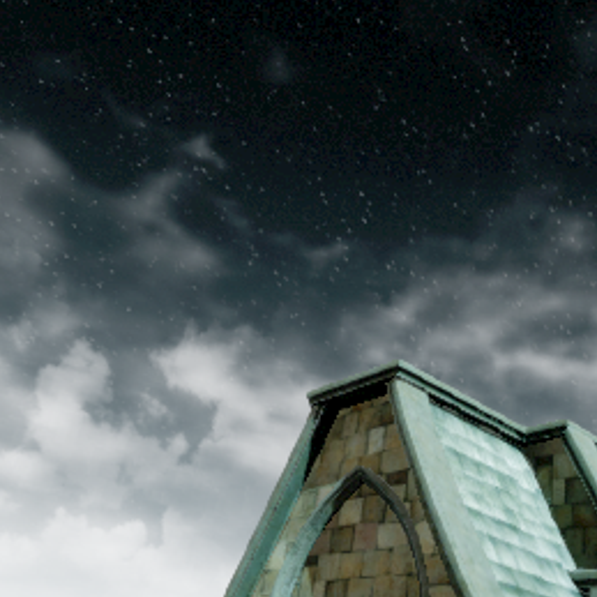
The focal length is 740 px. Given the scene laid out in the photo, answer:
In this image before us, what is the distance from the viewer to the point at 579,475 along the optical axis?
40.4ft

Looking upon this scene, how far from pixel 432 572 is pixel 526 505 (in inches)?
119

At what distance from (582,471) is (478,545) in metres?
3.52

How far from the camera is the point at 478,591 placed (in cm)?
889

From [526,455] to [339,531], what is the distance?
13.1 ft

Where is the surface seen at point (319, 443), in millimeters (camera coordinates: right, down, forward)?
(438, 2994, 13445)

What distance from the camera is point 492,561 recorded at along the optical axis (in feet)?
33.0

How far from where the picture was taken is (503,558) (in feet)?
33.8

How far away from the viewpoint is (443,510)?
393 inches

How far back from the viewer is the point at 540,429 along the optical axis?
13296mm

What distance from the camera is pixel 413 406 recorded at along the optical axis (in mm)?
11736

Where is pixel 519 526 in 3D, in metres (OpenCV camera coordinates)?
(3.67, 3.99, 11.45)

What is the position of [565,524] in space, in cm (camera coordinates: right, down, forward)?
(475, 424, 1224)

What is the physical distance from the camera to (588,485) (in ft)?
39.6

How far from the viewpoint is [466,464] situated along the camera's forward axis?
11807 millimetres
